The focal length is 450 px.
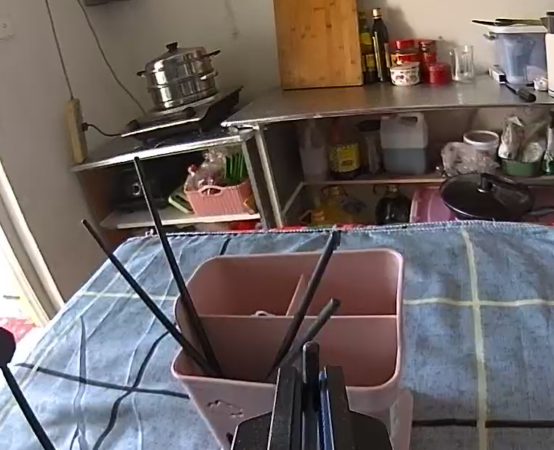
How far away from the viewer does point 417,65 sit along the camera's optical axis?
4.474 ft

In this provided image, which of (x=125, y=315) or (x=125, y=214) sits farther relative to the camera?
(x=125, y=214)

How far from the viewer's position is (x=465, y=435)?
0.958 ft

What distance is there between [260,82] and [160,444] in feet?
5.125

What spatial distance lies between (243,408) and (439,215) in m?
1.232

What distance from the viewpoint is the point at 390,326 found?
26.3 centimetres

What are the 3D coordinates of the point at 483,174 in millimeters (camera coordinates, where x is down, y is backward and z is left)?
(-167, -1277, -634)

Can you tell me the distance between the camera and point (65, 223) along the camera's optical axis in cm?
153.9

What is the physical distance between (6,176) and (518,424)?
1.532 metres

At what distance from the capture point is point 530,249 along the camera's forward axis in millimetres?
478

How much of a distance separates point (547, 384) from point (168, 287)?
1.536 ft

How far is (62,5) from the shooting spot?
1.427m

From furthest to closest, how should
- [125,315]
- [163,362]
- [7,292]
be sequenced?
[7,292], [125,315], [163,362]

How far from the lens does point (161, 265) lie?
0.641 m

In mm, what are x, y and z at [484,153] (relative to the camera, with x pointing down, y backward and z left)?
(-257, -1400, -702)

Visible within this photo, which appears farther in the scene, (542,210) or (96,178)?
(96,178)

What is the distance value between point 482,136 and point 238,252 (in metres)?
1.238

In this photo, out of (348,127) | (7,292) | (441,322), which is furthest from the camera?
(7,292)

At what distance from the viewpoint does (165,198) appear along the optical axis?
161.0 cm

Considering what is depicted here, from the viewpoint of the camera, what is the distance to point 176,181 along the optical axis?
1611 mm

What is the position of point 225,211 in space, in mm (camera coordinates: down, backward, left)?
(-45, -1469, 170)

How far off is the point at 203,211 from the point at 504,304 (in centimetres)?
119.7

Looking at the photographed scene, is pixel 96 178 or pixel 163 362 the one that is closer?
pixel 163 362
